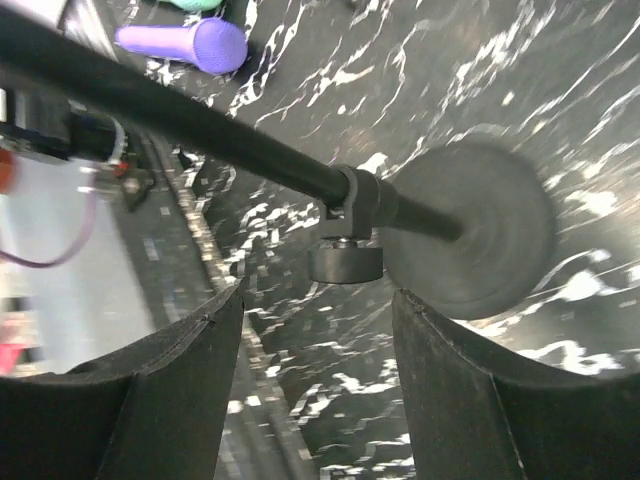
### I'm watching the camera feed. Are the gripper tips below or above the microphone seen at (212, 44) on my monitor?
Below.

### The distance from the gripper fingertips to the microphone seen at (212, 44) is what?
About 30.5 centimeters.

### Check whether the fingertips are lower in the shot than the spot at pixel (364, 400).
No.

